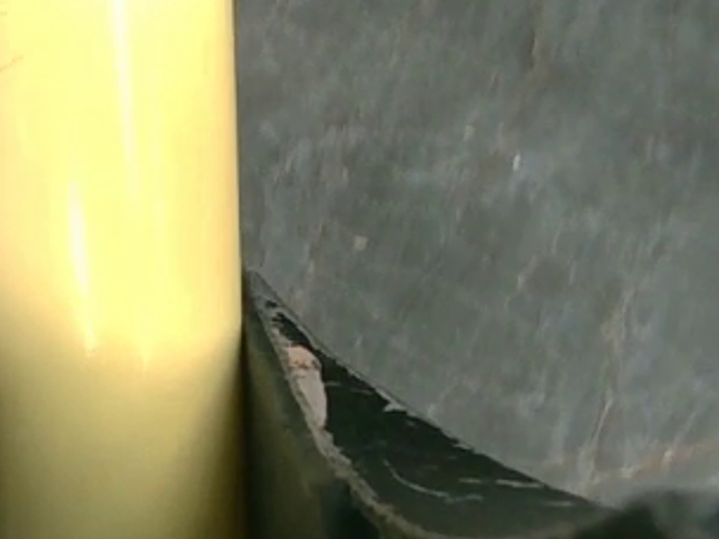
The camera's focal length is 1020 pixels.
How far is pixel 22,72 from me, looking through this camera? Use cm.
10.7 cm
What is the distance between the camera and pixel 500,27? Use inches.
19.8 in
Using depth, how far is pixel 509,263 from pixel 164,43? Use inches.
14.4 in
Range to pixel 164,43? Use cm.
11.1 cm
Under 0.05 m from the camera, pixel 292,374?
nope
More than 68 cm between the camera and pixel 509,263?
nope
